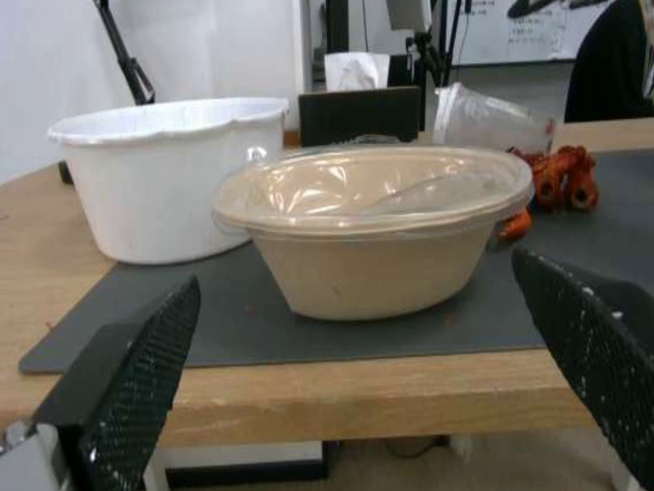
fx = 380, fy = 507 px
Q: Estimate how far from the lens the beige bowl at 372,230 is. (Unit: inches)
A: approx. 7.1 inches
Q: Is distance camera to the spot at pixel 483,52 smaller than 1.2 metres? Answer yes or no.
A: no
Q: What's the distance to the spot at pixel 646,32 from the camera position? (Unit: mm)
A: approx. 1585 millimetres
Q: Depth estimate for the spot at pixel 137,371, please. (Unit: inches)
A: approx. 3.2 inches
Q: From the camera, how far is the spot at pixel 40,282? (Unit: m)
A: approx. 0.319 metres
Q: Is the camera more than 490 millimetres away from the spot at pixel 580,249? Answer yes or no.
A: no
